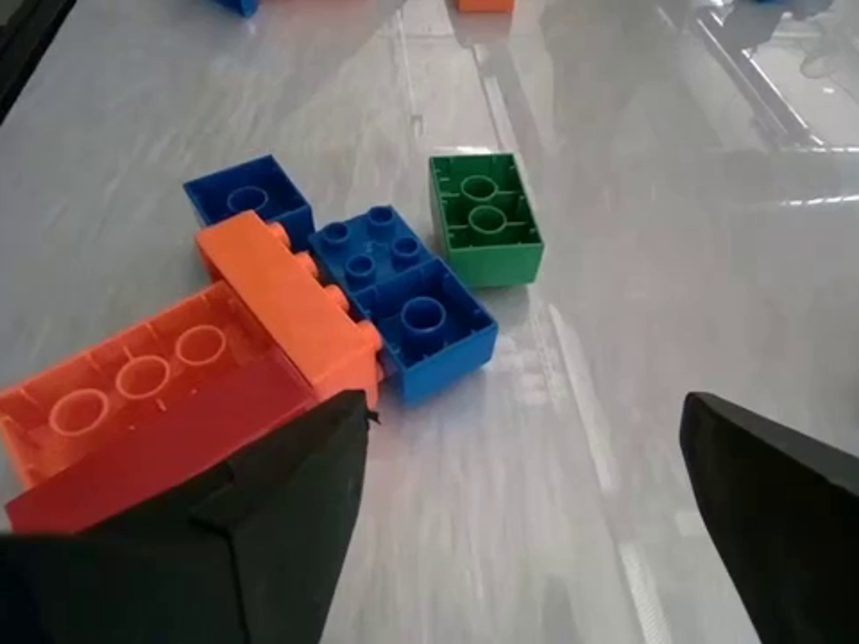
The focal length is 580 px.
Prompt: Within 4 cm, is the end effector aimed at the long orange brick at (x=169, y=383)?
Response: No

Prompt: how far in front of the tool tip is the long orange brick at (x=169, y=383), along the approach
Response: 3.7 cm along the approach axis.

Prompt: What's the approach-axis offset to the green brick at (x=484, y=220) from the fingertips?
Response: Roughly 10.3 cm ahead of the tips.

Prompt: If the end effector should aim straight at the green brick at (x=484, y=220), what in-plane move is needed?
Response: Shift it 0.6 cm to the left and 1.7 cm up.

